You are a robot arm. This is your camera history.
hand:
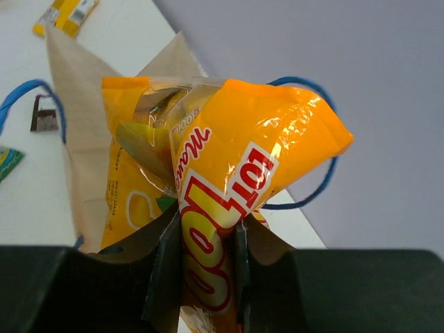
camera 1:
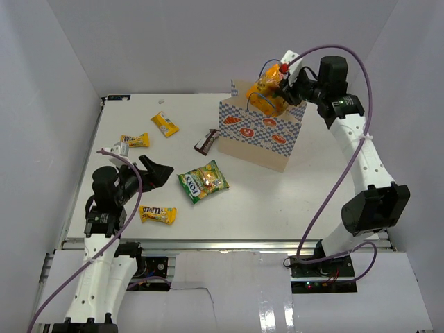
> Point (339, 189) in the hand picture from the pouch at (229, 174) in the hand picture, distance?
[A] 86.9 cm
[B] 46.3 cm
B
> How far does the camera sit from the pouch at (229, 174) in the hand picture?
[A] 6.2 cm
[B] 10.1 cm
B
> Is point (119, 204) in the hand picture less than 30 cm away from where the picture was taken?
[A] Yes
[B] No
A
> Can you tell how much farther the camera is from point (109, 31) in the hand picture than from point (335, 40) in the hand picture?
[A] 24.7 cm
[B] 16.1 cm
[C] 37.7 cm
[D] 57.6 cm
B
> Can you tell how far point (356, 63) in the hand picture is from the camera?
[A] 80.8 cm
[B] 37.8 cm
B
